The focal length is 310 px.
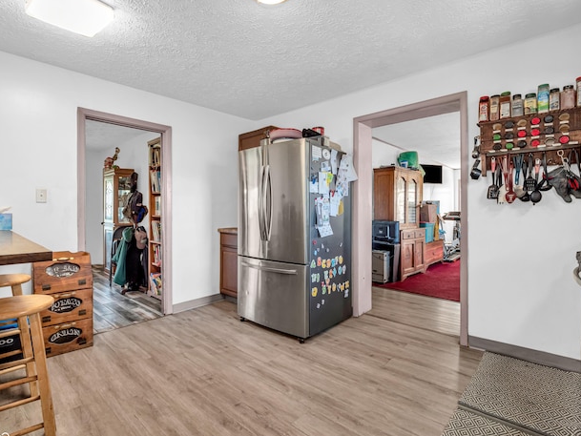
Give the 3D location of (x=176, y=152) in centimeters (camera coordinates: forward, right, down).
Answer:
(360, -133, -76)

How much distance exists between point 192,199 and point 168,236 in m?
0.53

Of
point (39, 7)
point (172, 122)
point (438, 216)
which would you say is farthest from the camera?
point (438, 216)

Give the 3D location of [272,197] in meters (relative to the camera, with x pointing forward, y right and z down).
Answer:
(2.96, -0.17, -0.20)

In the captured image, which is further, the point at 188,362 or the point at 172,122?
the point at 172,122

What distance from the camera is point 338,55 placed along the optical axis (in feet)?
8.45

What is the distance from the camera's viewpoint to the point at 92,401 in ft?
6.29

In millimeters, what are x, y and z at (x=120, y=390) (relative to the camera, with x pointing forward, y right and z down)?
(2033, -1127, 1146)

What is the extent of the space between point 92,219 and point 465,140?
677 centimetres

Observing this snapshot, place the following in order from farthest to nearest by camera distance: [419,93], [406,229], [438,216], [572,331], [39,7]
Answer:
[438,216]
[406,229]
[419,93]
[572,331]
[39,7]

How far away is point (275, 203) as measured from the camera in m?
2.94

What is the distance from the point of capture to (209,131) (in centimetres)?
395

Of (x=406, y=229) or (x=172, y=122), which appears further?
(x=406, y=229)

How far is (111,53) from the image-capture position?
2528 millimetres

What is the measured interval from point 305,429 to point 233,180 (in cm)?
321

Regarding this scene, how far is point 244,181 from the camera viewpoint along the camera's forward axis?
3.22 meters

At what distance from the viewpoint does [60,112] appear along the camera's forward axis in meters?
2.76

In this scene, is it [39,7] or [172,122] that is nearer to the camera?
[39,7]

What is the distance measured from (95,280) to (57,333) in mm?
2775

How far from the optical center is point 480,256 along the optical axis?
103 inches

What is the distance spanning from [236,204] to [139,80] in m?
1.88

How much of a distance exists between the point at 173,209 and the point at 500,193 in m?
3.22

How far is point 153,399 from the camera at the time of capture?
1943mm
